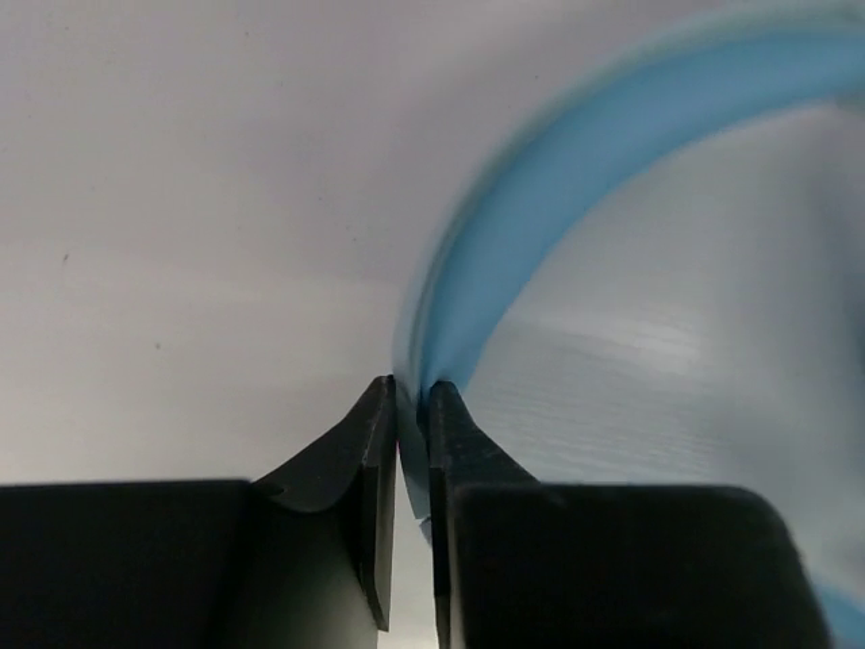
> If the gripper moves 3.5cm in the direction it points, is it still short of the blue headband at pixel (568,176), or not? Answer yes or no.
yes
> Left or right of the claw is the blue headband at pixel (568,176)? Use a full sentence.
With the gripper as reference, the blue headband at pixel (568,176) sits to the right.
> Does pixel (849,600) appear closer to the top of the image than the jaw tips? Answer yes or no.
No.
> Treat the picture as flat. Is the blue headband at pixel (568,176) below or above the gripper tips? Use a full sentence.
The blue headband at pixel (568,176) appears above the gripper tips in the picture.
